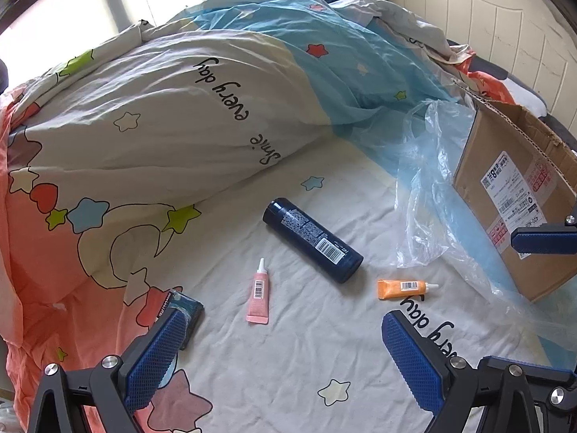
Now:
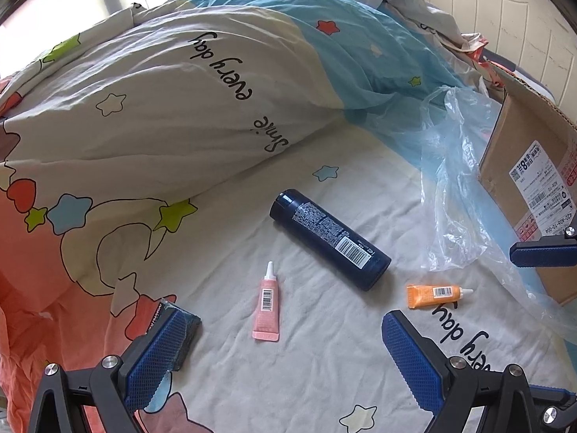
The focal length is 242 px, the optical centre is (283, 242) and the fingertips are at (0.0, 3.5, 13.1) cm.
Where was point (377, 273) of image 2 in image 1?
[350, 269]
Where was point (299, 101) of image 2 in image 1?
[290, 120]
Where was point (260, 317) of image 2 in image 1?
[252, 303]
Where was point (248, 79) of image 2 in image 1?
[245, 101]
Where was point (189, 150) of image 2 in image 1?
[194, 163]
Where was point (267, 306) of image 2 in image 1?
[258, 294]
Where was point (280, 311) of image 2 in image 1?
[270, 299]
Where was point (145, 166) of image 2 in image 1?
[157, 176]
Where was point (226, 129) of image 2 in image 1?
[226, 145]
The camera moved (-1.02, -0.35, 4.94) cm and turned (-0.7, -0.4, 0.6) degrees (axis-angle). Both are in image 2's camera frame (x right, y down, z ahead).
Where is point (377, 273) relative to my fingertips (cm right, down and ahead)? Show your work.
Match in image 1: (350, 269)
Lens distortion: too large to triangulate
Depth by eye: about 20.1 cm
Right of the camera: about 8.3 cm
Down from the camera: about 2.8 cm
From the fingertips = (right, down, depth) - fingertips = (8.3, 2.8, 20.1) - (0.0, 3.5, 13.1) = (8.3, -0.7, 7.0) cm
Between the fingers? no
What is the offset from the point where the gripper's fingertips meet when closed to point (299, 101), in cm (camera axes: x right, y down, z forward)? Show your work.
Match in image 1: (290, 120)
Lens distortion: too large to triangulate
Depth by eye: about 27.6 cm
Right of the camera: about 2.1 cm
Down from the camera: about -18.3 cm
From the fingertips = (right, down, depth) - fingertips = (2.1, -18.3, 27.6) - (0.0, 3.5, 13.1) = (2.1, -21.8, 14.5) cm
Between the fingers? no
